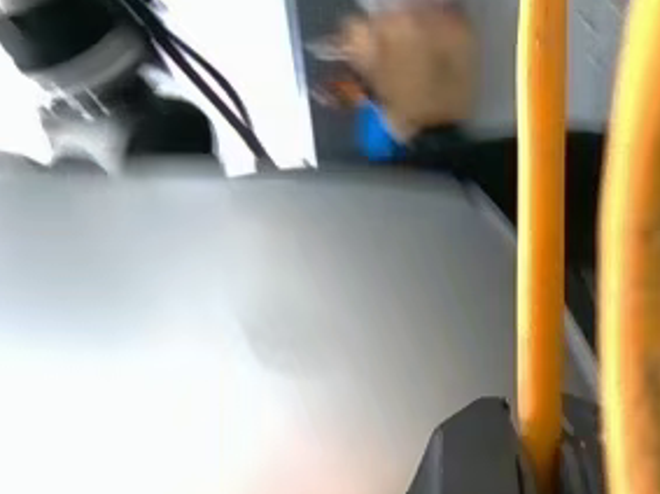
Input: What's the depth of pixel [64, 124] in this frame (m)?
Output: approximately 0.406 m
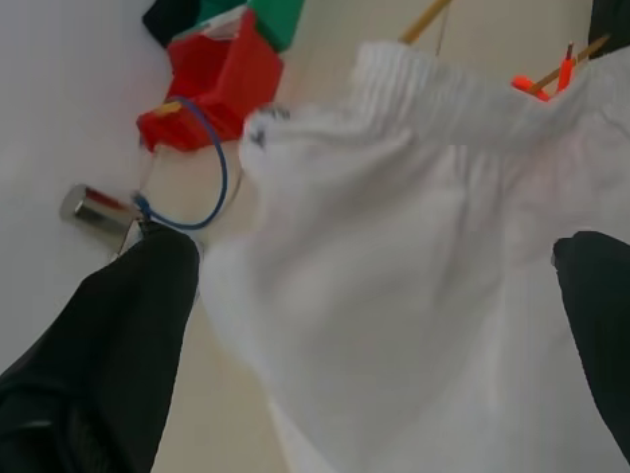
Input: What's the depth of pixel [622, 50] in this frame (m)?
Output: approximately 0.300 m
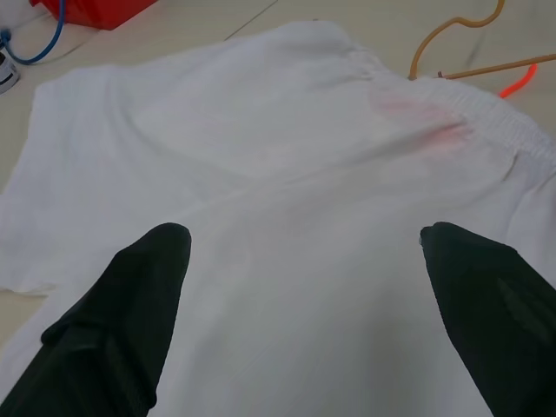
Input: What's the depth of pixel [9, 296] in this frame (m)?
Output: approximately 0.216 m
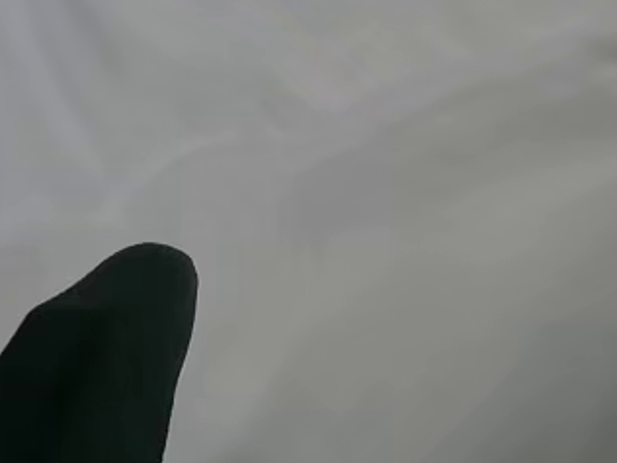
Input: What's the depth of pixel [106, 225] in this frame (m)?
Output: approximately 0.226 m
